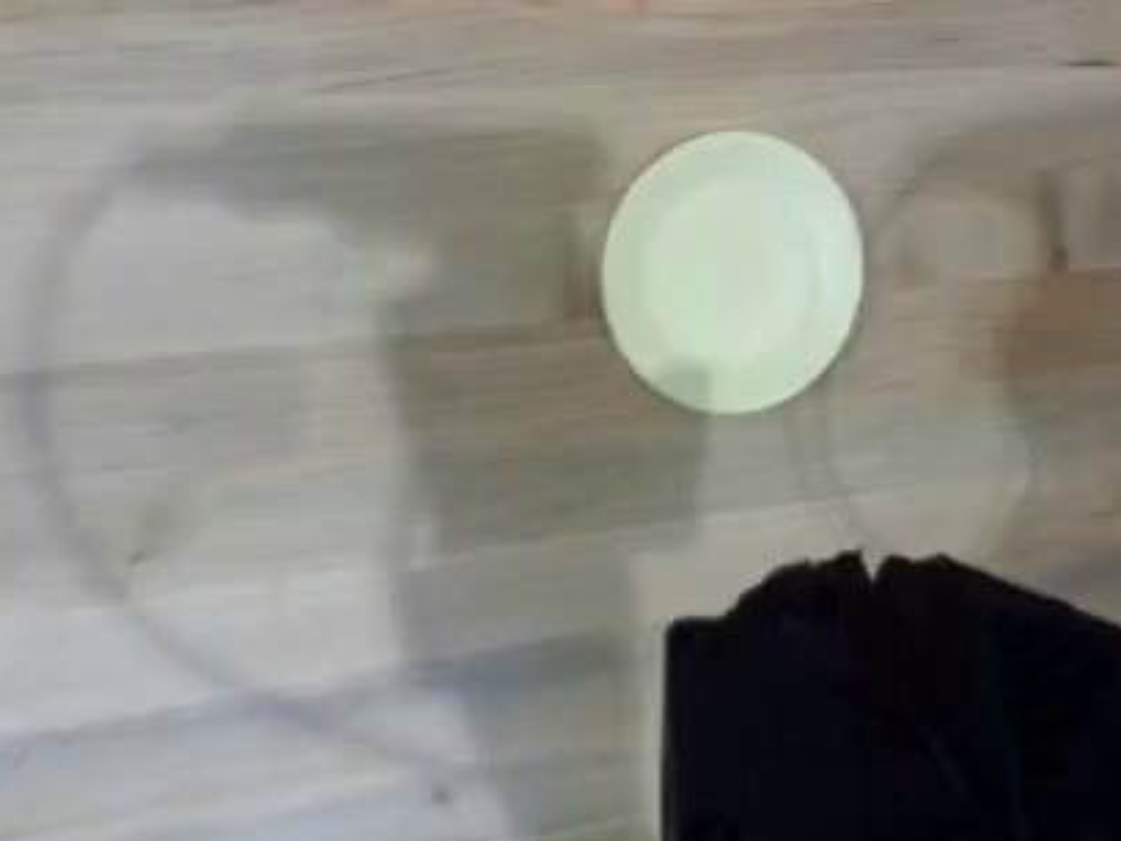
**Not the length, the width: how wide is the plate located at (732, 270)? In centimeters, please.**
That'd be about 11.6 centimetres.

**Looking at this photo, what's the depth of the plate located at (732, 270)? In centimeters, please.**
It's roughly 42.2 centimetres from the lens.

